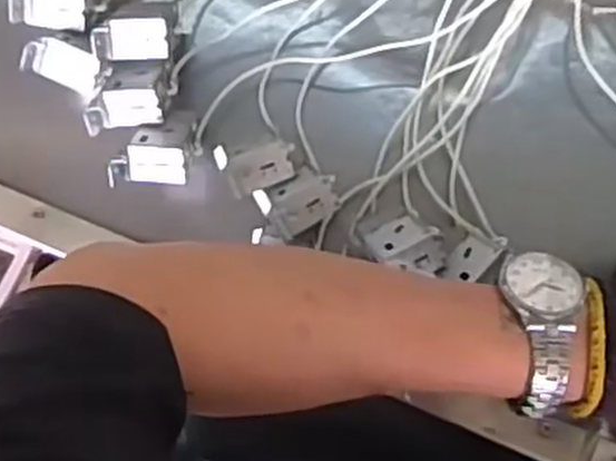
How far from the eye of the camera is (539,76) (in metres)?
0.53

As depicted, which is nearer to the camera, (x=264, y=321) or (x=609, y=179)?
(x=264, y=321)

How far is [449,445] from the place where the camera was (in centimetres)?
58.9

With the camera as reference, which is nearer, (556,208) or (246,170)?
(246,170)

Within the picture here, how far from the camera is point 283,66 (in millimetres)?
534

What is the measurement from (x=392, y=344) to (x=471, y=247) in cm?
10.9

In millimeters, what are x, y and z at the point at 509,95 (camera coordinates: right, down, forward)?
(117, -79, 531)

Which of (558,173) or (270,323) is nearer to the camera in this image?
(270,323)

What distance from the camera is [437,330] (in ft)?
1.28

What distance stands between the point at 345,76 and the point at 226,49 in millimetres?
76

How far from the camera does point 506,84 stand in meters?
0.53

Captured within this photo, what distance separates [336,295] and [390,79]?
0.20 meters

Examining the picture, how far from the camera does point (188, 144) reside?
49.3cm

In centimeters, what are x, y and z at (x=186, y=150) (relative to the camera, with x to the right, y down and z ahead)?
(-6.8, -4.5, 49.1)

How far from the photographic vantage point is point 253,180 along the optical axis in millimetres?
482

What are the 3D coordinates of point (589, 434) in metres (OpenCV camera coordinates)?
(0.156, 0.114, 0.497)

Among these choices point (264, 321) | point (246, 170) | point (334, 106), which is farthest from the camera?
point (334, 106)

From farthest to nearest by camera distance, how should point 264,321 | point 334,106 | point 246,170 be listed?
point 334,106 > point 246,170 > point 264,321

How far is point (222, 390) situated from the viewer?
370 millimetres

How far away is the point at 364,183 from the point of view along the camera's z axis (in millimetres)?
511

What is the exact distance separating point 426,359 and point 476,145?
0.610ft

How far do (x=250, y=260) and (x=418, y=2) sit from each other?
242mm

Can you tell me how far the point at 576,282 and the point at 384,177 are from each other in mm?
135
